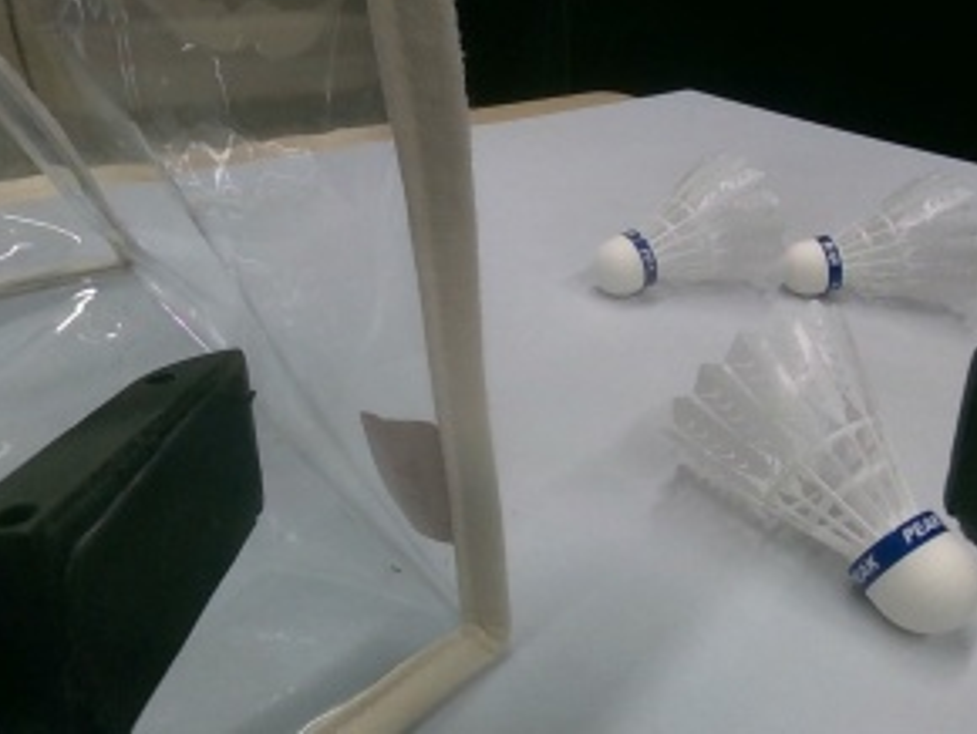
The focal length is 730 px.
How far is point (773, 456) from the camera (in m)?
0.190
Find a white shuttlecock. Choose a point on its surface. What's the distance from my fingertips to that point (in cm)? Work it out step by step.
Where the fingertips would meet: at (588, 378), depth ~ 11.4 cm
White shuttlecock: at (776, 432), depth ~ 19.0 cm
Ahead = object depth - fingertip depth = 19.0 - 11.4 = 7.6 cm
Right of the fingertips ~ 5.5 cm
Down from the fingertips ~ 1.9 cm
Total distance = sqrt(ahead**2 + right**2 + down**2) = sqrt(7.6**2 + 5.5**2 + 1.9**2) = 9.6 cm
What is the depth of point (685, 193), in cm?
32.8
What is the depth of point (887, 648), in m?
0.178
